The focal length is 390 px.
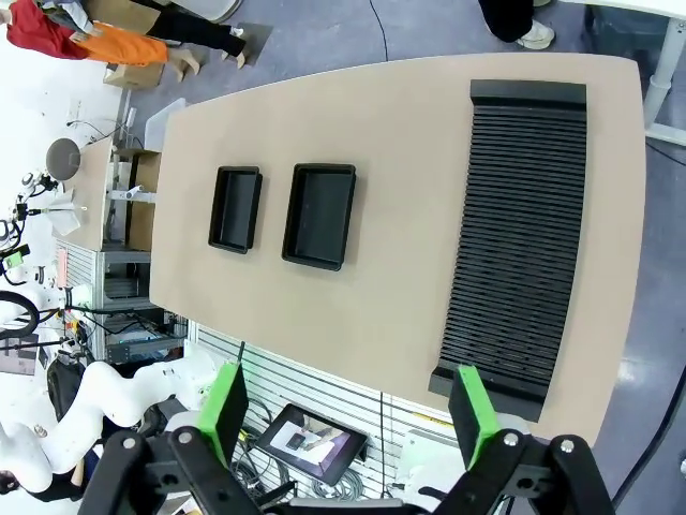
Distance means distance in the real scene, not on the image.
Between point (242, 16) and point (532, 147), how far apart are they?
2408mm

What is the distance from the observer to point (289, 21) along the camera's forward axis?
1891 mm

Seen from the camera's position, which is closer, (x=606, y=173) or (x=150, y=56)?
(x=606, y=173)

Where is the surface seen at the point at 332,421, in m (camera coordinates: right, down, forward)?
(-0.025, 0.374, 0.884)

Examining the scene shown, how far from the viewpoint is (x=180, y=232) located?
1.000m

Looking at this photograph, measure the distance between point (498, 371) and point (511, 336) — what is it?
5.7 cm

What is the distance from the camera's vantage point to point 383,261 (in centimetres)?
65.7

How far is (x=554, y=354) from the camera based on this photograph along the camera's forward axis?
1.573ft

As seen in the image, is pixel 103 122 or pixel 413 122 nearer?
pixel 413 122

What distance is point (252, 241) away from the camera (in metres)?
0.826

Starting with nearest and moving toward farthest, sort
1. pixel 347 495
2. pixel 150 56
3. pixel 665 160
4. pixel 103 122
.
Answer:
pixel 347 495, pixel 665 160, pixel 150 56, pixel 103 122

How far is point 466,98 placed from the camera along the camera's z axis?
1.848ft

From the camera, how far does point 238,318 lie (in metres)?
0.868

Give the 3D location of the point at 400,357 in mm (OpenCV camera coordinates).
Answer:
(98, 154, 639)

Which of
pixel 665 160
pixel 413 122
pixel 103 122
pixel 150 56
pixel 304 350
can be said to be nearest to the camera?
pixel 413 122

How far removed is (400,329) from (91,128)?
3635 mm

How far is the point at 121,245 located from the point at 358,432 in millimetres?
2111

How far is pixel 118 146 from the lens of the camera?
3109 millimetres

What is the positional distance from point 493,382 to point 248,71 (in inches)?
87.05

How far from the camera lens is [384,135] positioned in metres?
0.650

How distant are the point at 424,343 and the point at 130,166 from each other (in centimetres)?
236.0

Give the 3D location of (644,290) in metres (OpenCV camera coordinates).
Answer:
(1.076, 0.080, 1.064)

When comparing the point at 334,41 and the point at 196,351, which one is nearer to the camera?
the point at 196,351
